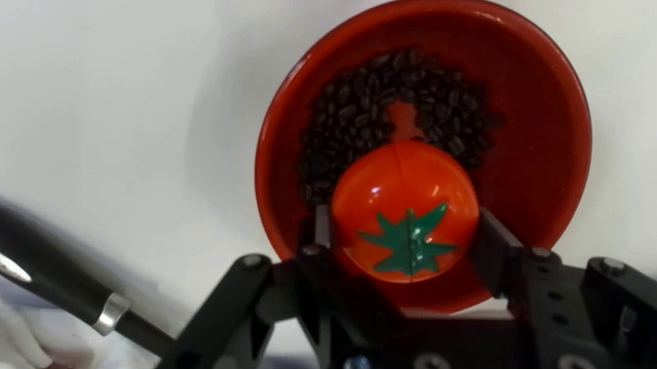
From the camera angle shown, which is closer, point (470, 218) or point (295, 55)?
point (470, 218)

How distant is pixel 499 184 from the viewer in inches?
8.69

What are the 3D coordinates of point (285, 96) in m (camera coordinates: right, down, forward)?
(-0.018, -0.037, 0.157)

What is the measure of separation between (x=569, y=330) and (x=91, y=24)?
0.791 ft

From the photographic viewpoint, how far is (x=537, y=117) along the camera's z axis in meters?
0.190

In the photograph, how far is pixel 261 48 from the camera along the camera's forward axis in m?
0.208

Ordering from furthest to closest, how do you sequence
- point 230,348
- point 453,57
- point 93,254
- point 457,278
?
point 93,254 > point 457,278 > point 453,57 > point 230,348

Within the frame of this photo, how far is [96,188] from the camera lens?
0.749 feet

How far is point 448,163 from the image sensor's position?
14.9cm

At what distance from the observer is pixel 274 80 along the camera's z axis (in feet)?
0.706

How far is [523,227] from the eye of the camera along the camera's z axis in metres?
0.206

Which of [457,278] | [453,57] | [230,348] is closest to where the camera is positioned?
[230,348]

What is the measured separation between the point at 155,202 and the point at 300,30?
0.445 feet

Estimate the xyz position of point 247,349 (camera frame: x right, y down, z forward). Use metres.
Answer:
(-0.020, 0.041, 0.093)

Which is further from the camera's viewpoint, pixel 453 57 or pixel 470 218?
pixel 453 57

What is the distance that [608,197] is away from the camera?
0.264m

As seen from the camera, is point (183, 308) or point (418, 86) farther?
point (183, 308)

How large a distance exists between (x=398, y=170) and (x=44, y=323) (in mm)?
243

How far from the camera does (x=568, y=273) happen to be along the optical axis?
0.119 metres

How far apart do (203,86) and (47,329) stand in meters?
0.183

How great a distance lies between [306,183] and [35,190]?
16.4 centimetres

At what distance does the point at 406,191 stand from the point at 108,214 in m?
0.191

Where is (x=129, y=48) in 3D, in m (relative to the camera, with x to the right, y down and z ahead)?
(-0.107, -0.074, 0.203)
